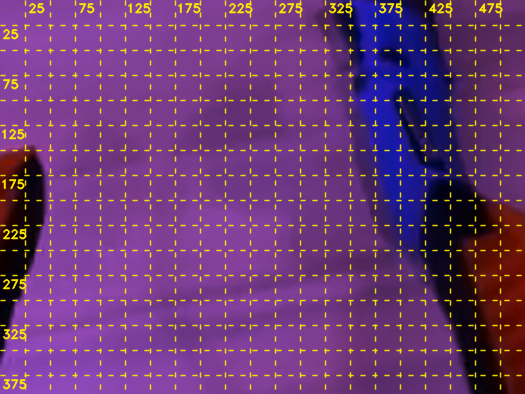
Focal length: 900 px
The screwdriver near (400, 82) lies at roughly 19.3 inches from the camera.
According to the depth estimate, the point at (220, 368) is 21.1 inches from the camera.
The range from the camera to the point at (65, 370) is 21.0 inches.
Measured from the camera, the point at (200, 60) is 20.7 inches away.
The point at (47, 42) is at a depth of 20.5 inches.
